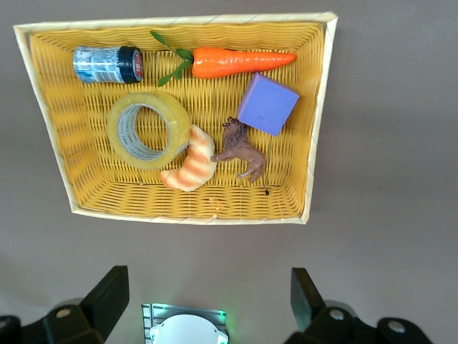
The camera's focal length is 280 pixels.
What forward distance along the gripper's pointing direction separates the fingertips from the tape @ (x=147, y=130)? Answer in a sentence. Moving straight along its axis, the tool tip reaches the level of the tape @ (x=147, y=130) after 30.1 cm.
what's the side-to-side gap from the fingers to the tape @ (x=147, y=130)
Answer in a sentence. Centering the tool tip on the tape @ (x=147, y=130) calls for a sideways translation of 12.2 cm left.
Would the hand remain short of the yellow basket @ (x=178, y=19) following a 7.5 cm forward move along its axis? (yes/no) yes
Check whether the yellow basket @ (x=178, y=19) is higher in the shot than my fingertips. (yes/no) Yes.
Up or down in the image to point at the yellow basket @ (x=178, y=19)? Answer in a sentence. Aiming the end effector at the yellow basket @ (x=178, y=19) requires, in the camera image, a move up.
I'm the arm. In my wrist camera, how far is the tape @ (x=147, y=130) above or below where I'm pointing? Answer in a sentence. Measured in the wrist cam image, the tape @ (x=147, y=130)'s vertical distance from the end effector's aim line is 9.6 cm up.
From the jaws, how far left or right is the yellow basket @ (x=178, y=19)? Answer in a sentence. To be in line with the yellow basket @ (x=178, y=19), the fingertips should slide 4.9 cm left.
